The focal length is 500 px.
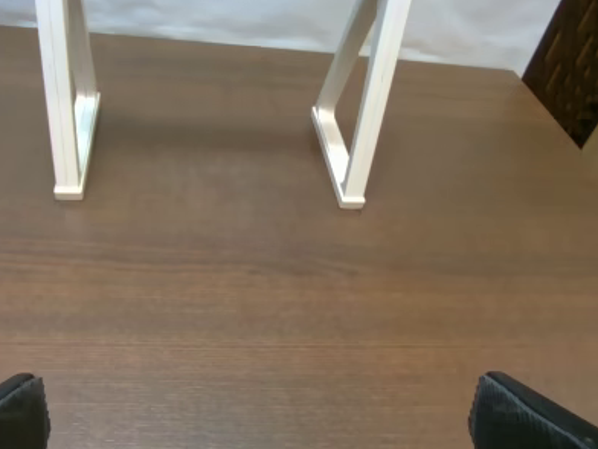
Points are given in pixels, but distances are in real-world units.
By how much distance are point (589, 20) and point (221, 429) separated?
0.844 m

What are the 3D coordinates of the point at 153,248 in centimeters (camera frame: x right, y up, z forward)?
(-13.3, -2.2, 44.6)

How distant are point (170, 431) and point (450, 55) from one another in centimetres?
70.7

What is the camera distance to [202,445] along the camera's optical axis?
13.37 inches

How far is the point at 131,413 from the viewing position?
13.51 inches

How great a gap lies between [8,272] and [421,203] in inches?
16.38

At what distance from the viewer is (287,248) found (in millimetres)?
479

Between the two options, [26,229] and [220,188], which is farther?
[220,188]

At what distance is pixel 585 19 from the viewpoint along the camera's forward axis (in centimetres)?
82.4

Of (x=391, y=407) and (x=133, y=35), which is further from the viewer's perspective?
(x=133, y=35)

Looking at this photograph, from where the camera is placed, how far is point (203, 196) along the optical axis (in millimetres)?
504

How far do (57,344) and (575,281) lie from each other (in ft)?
1.611

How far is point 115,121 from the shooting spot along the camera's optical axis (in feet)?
1.830

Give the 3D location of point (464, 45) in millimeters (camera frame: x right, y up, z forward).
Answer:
(257, 281, 804)

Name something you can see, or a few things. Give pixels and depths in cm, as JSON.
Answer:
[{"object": "stand", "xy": [66, 55], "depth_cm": 39.2}]

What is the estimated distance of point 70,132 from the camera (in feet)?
1.403

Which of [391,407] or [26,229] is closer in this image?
[391,407]

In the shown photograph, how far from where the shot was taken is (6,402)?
0.078 metres
